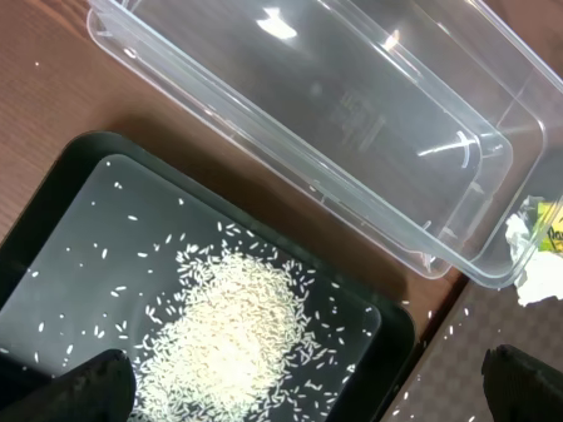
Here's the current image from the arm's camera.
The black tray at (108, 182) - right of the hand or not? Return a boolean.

false

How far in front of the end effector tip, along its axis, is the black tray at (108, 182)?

19.1 centimetres

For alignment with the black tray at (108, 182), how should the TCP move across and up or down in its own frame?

left: 13.4 centimetres, then down: 2.3 centimetres

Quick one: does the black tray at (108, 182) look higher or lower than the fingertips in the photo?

higher

